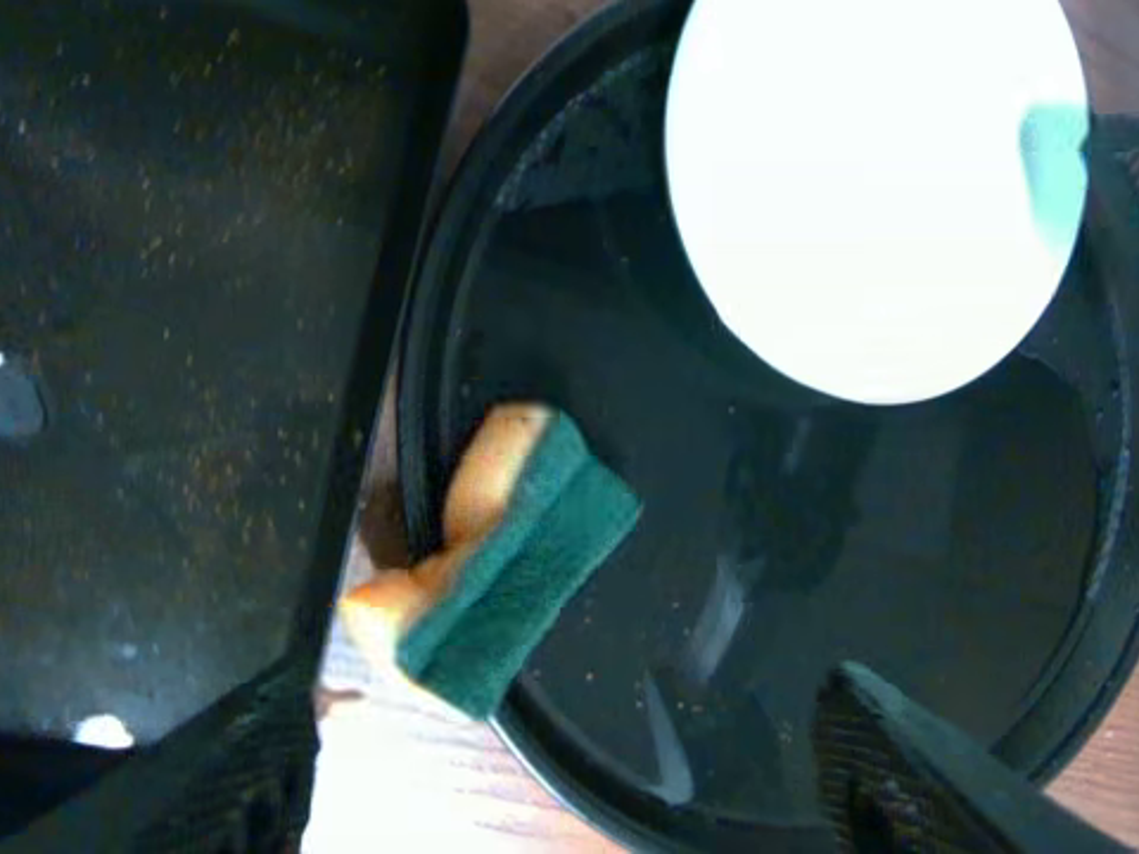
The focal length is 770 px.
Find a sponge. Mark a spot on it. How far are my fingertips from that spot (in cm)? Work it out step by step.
Where the fingertips would meet: at (558, 702), depth: about 9.5 cm
Sponge: at (447, 620), depth: about 22.1 cm
Ahead = object depth - fingertip depth = 22.1 - 9.5 = 12.6 cm
Right of the fingertips: about -3.3 cm
Down from the fingertips: about 2.1 cm
Total distance = sqrt(ahead^2 + right^2 + down^2) = sqrt(12.6^2 + (-3.3)^2 + 2.1^2) = 13.2 cm
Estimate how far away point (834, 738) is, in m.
0.089
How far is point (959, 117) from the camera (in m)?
0.308
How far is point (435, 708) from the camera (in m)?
0.265
